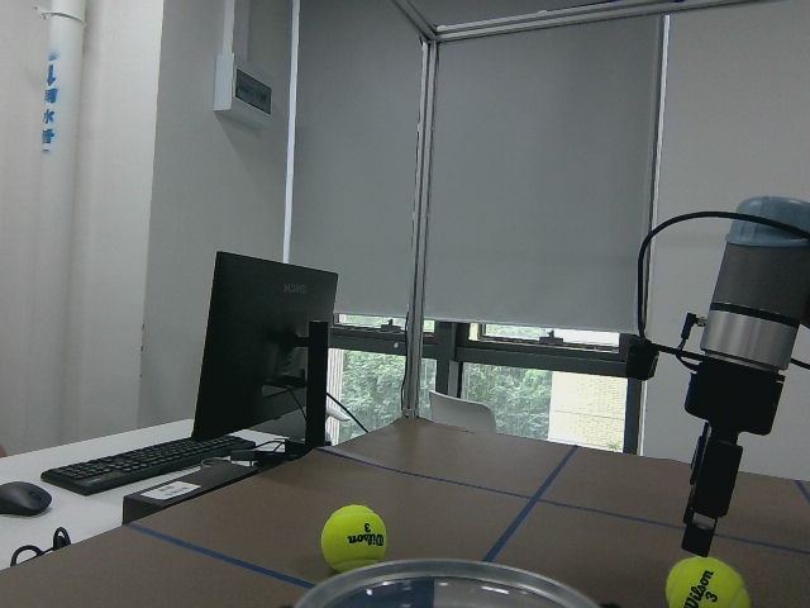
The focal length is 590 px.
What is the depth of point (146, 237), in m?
2.168
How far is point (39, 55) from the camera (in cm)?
227.1
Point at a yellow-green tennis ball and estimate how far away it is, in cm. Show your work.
Position in the image: (352, 537)
Edge pixels: (322, 545), (385, 528)
Apparent span = sqrt((385 - 322)^2 + (545 - 528)^2) = 65 px
True span: about 6.6 cm
Depth = focal length * true span / apparent span = 590 * 6.6 / 65 = 59.9 cm
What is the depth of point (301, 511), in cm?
76.8
